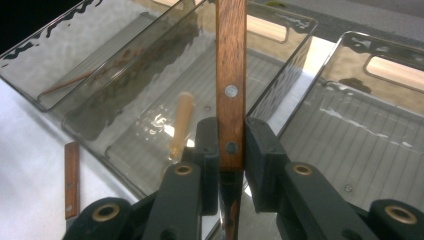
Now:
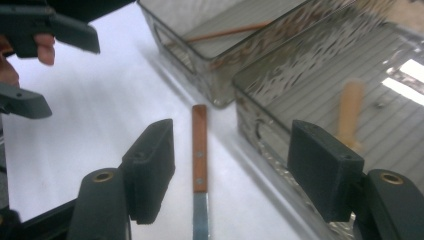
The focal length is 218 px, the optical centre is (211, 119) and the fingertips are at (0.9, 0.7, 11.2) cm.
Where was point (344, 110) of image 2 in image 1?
[178, 118]
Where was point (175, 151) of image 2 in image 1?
[54, 189]
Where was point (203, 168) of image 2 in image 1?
[73, 196]
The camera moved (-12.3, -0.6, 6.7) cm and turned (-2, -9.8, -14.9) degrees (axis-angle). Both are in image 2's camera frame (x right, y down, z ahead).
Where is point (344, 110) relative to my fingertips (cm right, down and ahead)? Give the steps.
Same point in image 1: (178, 118)
Lens distortion: small
Without the rotation = (178, 118) rotated by (2, 9.8, 14.9) degrees = (217, 107)
Shift in x = 217 - 344 = -127 px
Pixels from centre = 217 - 211 = 6 px
Depth = (focal length · move right - pixels from centre · move ahead) / shift = (218 · (-12.3) - 6 · 6.7) / (-127) = (-2681.4 - 40.2) / (-127) = -2721.6 / (-127) = 21.4 cm
Right of the camera = (x - centre x) · depth / focal length = (344 - 211) · 21.4 / 218 = 13.1 cm
Down from the camera = (y - centre y) · depth / focal length = (110 - 119) · 21.4 / 218 = -0.9 cm
From the fingertips = (right, down, depth) - fingertips = (13.1, -0.9, 21.4) - (0.9, 0.7, 11.2) = (12.2, -1.6, 10.2) cm
Between the fingers? no
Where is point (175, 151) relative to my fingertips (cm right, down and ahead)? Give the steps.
Same point in image 1: (54, 189)
Lens distortion: small
Without the rotation = (54, 189) rotated by (2, 9.8, 14.9) degrees = (95, 141)
Shift in x = 95 - 175 = -80 px
Pixels from centre = 95 - 211 = -116 px
Depth = (focal length · move right - pixels from centre · move ahead) / shift = (218 · (-12.3) - (-116) · 6.7) / (-80) = (-2681.4 - (-777.2)) / (-80) = -1904.2 / (-80) = 23.8 cm
Right of the camera = (x - centre x) · depth / focal length = (175 - 211) · 23.8 / 218 = -3.9 cm
Down from the camera = (y - centre y) · depth / focal length = (151 - 119) · 23.8 / 218 = 3.5 cm
From the fingertips = (right, down, depth) - fingertips = (-3.9, 3.5, 23.8) - (0.9, 0.7, 11.2) = (-4.8, 2.8, 12.6) cm
Between the fingers? no
